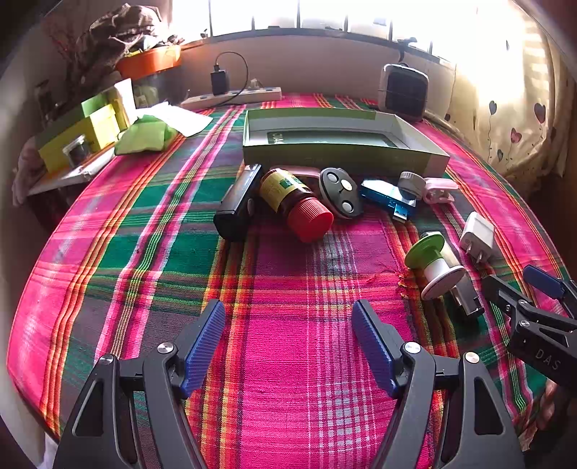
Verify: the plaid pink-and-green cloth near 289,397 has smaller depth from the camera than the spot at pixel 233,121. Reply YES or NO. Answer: YES
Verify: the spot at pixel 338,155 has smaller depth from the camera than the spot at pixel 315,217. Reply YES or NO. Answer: NO
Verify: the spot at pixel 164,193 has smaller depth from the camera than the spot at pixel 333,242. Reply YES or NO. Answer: NO
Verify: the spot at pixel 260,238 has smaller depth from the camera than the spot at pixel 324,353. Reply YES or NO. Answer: NO
